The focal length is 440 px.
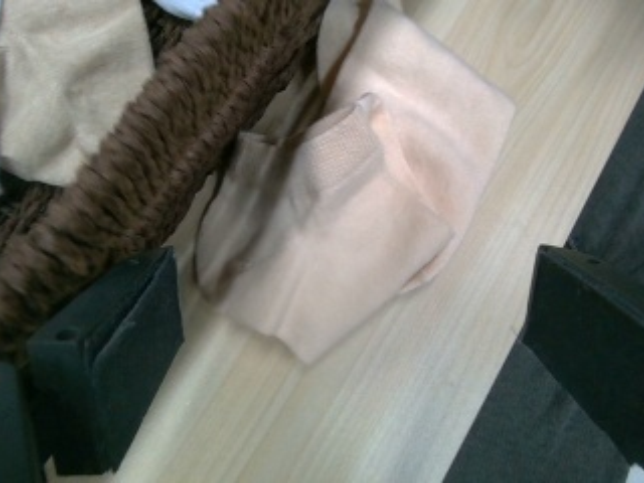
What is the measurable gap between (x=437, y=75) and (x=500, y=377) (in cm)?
20.3

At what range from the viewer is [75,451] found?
2.52 inches

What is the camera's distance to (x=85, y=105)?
0.167m

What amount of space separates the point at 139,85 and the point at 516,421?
0.950ft

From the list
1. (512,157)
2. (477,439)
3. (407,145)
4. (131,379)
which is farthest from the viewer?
(477,439)

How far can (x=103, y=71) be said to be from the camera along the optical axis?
168 millimetres

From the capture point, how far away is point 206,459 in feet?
0.580

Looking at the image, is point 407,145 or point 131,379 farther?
point 407,145

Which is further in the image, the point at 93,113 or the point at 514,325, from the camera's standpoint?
the point at 514,325

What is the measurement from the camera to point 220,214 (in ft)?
0.615

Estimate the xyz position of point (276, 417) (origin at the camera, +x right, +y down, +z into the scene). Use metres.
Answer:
(-0.019, 0.075, 0.184)

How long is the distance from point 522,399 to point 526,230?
13.4cm

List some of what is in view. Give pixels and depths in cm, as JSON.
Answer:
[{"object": "peach sock", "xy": [359, 220], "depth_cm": 17.7}]

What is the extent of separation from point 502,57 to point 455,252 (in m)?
0.106

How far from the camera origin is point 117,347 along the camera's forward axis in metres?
0.067

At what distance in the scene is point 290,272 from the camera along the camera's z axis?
0.589ft

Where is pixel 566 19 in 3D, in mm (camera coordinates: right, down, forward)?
(132, -120, 237)

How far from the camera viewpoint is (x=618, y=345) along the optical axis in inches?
2.90
